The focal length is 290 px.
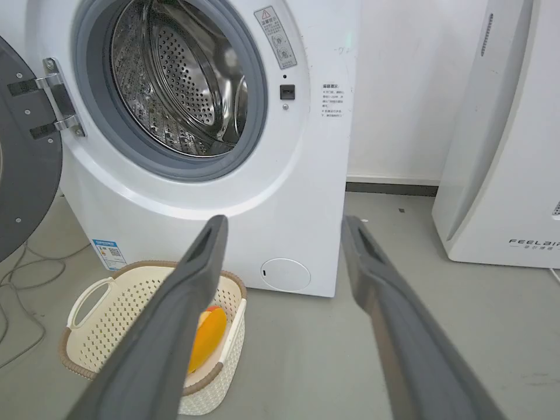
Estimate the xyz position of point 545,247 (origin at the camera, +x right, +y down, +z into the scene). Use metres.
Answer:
(0.639, 0.089, 0.670)

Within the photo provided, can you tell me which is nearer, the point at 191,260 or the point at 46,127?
the point at 191,260

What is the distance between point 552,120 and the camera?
49.9cm

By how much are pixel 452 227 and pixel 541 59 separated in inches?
16.31

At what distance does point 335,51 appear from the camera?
371 millimetres

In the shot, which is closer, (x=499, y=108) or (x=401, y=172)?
(x=499, y=108)

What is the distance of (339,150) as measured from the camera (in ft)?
1.476

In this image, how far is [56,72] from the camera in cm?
48.0

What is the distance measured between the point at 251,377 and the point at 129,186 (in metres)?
0.461

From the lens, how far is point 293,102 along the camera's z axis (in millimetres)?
438

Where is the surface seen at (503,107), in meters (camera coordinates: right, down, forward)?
(0.434, -0.199, 0.542)

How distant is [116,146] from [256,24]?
355 mm

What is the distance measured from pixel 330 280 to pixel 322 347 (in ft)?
0.459

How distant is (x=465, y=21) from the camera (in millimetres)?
719

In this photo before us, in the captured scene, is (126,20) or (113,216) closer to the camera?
(126,20)

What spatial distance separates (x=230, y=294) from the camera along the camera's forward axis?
0.598m

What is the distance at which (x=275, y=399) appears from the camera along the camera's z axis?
0.522 metres

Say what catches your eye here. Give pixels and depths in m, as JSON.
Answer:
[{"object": "white appliance", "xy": [548, 146], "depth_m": 0.528}]
